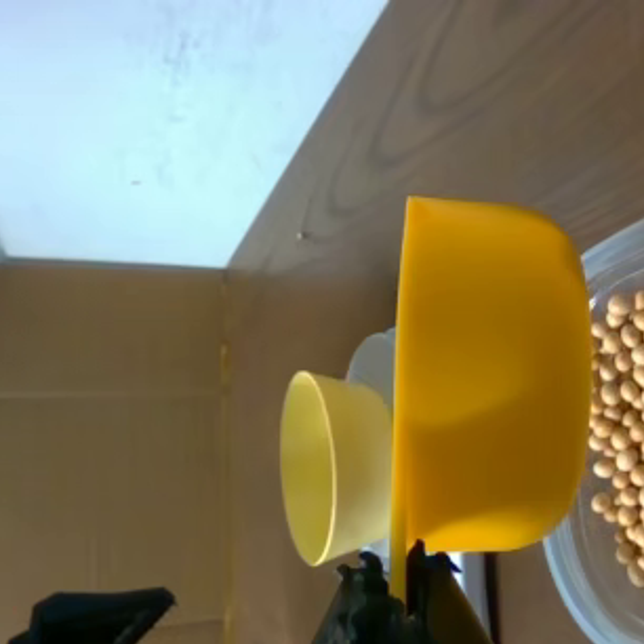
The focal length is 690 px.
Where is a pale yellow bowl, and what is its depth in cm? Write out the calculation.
Location: (333, 419)
Edge pixels: (335, 379), (335, 556)
Span in pixels = 556 - 379 = 177 px
Actual span: about 10.1 cm
Distance from the camera = focal length * actual span / span in pixels = 690 * 10.1 / 177 = 39.4 cm
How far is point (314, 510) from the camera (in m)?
0.466
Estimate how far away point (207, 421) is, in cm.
117.3
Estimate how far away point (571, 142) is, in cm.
31.7
